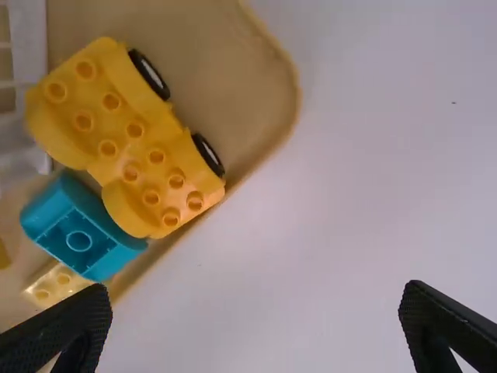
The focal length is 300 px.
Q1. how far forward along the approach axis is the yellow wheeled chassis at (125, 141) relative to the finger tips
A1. The yellow wheeled chassis at (125, 141): 7.3 centimeters.

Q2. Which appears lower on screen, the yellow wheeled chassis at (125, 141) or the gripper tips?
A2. The gripper tips are lower in the image.

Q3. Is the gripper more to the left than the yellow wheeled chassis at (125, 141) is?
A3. No.

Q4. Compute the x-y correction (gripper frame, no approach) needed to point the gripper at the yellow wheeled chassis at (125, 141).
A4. Move the gripper 6.4 centimeters to the left and 2.9 centimeters up.

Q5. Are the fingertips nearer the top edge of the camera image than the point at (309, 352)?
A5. Yes.

